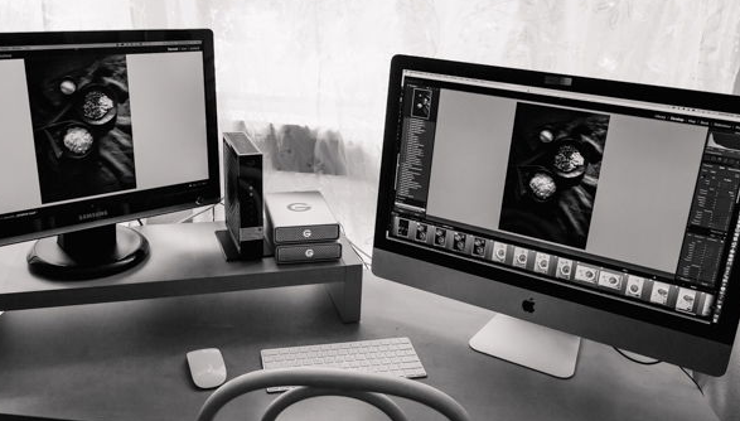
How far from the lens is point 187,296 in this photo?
151 centimetres

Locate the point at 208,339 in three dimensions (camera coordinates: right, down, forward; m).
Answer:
(-0.32, 0.25, 1.34)

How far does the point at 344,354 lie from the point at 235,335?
0.75 feet

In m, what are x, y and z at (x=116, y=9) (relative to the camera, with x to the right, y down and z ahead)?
(-0.63, -0.50, 1.71)

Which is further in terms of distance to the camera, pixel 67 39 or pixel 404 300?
pixel 404 300

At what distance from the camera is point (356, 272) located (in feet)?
4.60

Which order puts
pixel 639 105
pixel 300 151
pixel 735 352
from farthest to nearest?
pixel 300 151 > pixel 735 352 > pixel 639 105

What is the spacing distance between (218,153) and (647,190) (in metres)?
0.83

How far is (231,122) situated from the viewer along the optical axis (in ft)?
5.79

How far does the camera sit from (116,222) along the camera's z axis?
4.47ft

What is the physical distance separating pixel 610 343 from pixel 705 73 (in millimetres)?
654

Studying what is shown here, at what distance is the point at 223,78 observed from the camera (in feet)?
5.70

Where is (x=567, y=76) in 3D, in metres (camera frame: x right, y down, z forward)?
(0.33, -0.22, 1.18)

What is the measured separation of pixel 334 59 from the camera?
5.54ft

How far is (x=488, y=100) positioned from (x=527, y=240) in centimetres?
26

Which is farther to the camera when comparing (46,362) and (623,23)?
(623,23)

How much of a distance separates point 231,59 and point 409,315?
0.78 metres

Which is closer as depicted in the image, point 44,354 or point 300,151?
point 44,354

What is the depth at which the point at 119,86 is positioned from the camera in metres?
1.29

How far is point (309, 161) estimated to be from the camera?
1794mm

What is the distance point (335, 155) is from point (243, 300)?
1.55 ft

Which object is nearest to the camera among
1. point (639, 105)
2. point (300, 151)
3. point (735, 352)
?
point (639, 105)

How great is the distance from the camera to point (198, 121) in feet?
4.61
